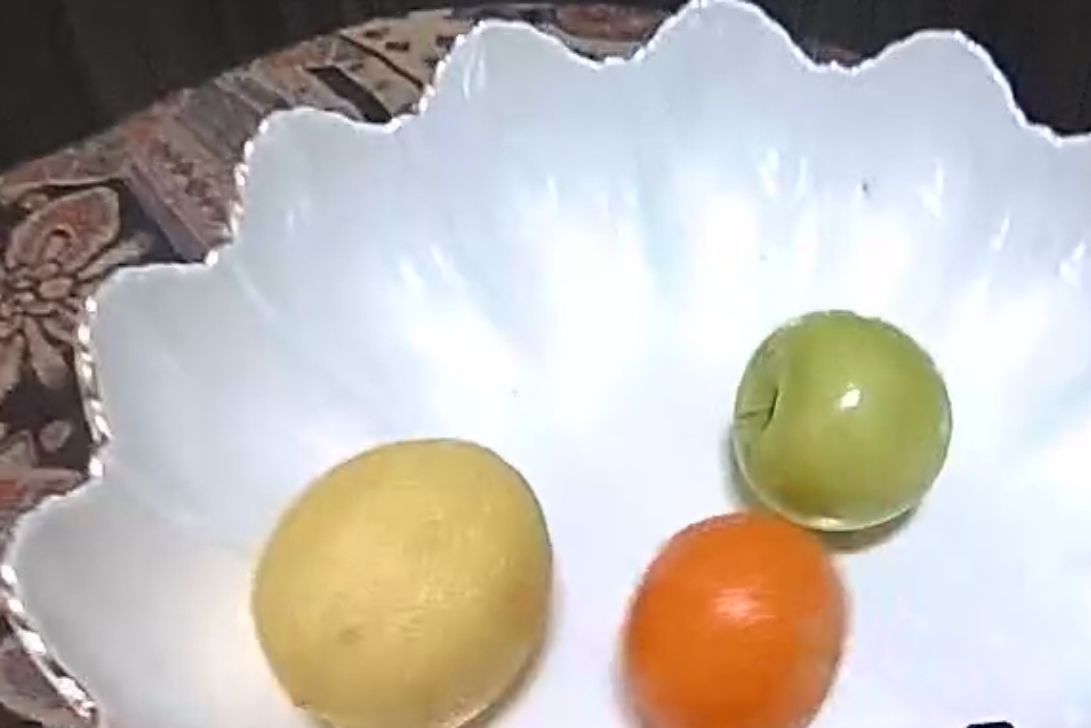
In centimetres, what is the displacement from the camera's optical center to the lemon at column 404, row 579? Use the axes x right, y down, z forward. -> (-1.7, 2.9, 20.3)
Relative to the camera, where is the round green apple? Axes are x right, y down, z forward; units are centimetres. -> (6.9, 0.4, 23.3)
